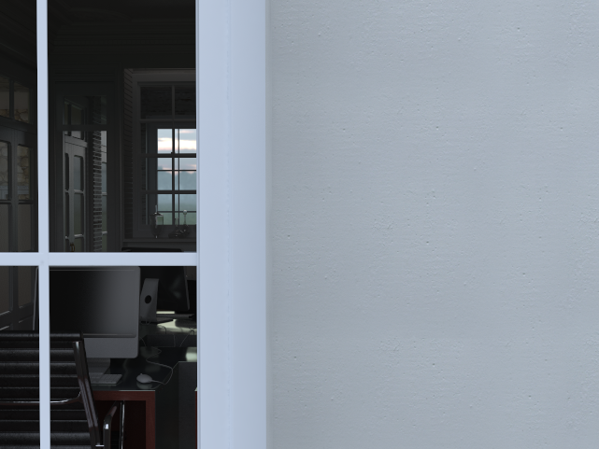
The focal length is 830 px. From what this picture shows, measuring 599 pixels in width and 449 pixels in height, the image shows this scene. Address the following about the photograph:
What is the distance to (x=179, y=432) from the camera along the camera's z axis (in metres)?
4.02

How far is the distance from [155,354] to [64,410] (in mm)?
1023

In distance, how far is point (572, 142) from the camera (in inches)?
59.6

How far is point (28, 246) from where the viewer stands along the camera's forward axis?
21.9 ft

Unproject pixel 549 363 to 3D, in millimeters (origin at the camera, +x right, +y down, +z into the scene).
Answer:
(456, 253, 1523)

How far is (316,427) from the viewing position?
1.53m

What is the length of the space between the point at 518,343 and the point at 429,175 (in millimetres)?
349

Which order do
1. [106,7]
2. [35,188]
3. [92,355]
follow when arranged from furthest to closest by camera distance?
[35,188] → [106,7] → [92,355]

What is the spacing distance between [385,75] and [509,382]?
605mm

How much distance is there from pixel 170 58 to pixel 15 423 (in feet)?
14.3

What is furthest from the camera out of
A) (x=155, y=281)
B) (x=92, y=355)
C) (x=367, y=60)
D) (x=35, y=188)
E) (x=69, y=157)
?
(x=69, y=157)

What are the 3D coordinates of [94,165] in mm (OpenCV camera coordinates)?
(-2126, -612, 8530)

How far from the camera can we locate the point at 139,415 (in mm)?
4393

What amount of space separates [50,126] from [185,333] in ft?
9.71

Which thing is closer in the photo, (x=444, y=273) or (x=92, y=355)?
(x=444, y=273)

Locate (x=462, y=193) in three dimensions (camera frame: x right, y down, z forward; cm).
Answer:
(30, -6, 152)

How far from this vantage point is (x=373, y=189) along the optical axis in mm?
1518

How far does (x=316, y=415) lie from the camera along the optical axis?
1529 mm

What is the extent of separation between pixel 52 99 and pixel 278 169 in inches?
233

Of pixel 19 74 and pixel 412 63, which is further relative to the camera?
pixel 19 74

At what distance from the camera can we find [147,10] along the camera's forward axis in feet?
20.9

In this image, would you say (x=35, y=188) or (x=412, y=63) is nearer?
(x=412, y=63)

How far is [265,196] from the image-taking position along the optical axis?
1266 mm
